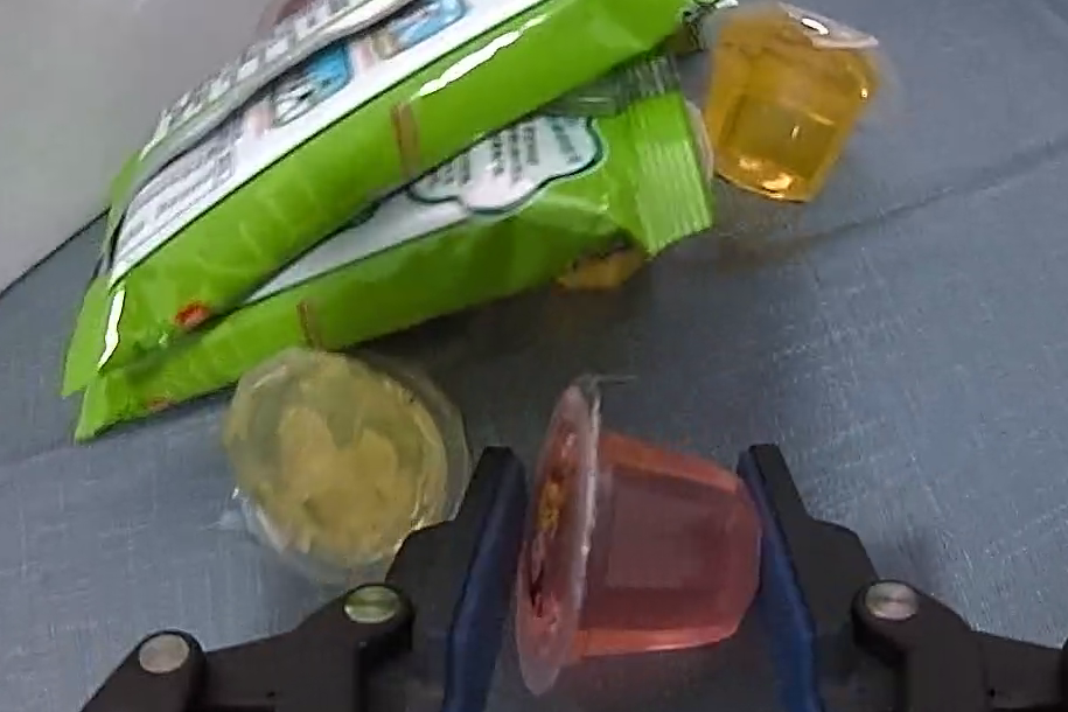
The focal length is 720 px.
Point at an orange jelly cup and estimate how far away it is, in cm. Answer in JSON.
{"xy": [791, 112], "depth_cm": 14.5}
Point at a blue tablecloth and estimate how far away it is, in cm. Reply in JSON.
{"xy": [1054, 410], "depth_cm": 13.5}
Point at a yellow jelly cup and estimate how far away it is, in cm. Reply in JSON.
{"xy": [342, 468], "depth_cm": 11.1}
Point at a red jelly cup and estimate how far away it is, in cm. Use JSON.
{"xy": [646, 556], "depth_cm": 9.3}
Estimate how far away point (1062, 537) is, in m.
0.12
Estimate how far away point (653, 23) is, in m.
0.11
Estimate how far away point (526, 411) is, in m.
0.14
